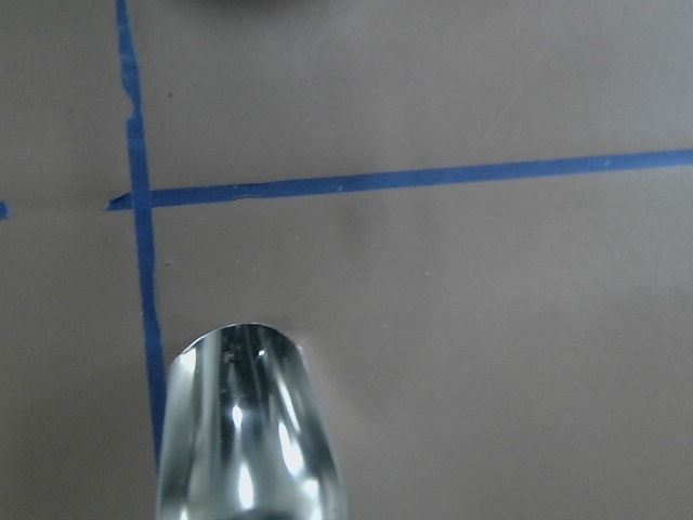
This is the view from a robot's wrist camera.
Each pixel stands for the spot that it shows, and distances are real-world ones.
[request] what is distance between the point at (426, 420) and the point at (299, 183)
A rough figure will do. Use a full sentence.
[reply] The distance separating the point at (426, 420) and the point at (299, 183) is roughly 16 centimetres.
[request] Let me know the depth of the point at (453, 338). A rough figure will do. Use a full sentence.
[reply] The camera sees the point at (453, 338) at a depth of 31 centimetres.
[request] Checking: how far is the point at (301, 82) from my camera right now? A rough figure will do. Use a full sentence.
[reply] Along the camera's viewing axis, the point at (301, 82) is 29 centimetres out.
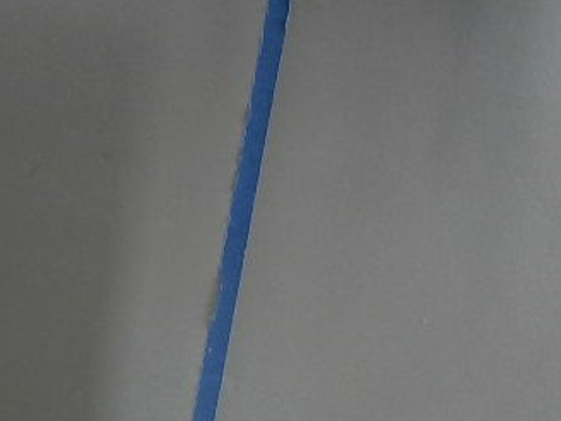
[request] what is distance between the point at (214, 165) and the point at (226, 228)
A rough figure will do. Use a full sentence.
[reply] The distance separating the point at (214, 165) and the point at (226, 228) is roughly 3 centimetres.
[request] Let me know the depth of the point at (291, 254). A rough figure will do. Use a full sentence.
[reply] The camera sees the point at (291, 254) at a depth of 35 centimetres.
[request] Checking: how far is the point at (226, 228) from my camera right now? A rough figure will do. Use a full sentence.
[reply] Along the camera's viewing axis, the point at (226, 228) is 35 centimetres out.
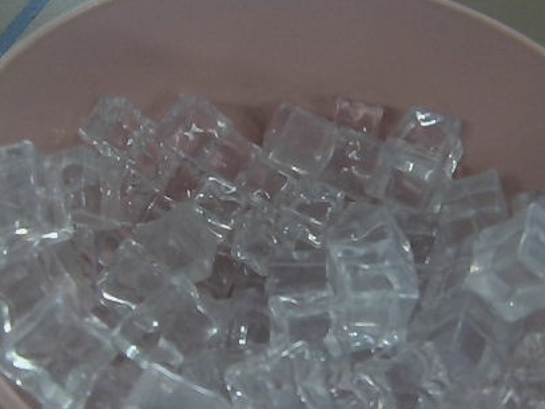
[request] what is distance between the point at (171, 338) and the point at (274, 290)
A rough figure will do. Use a full sentence.
[reply] The distance separating the point at (171, 338) and the point at (274, 290) is roughly 4 centimetres.
[request] Let me know the depth of the point at (361, 146). A rough figure will do. Use a full sentence.
[reply] The camera sees the point at (361, 146) at a depth of 23 centimetres.
[request] Checking: how far is the point at (126, 7) from my camera right now? A rough figure will do. Use a full sentence.
[reply] Along the camera's viewing axis, the point at (126, 7) is 22 centimetres out.
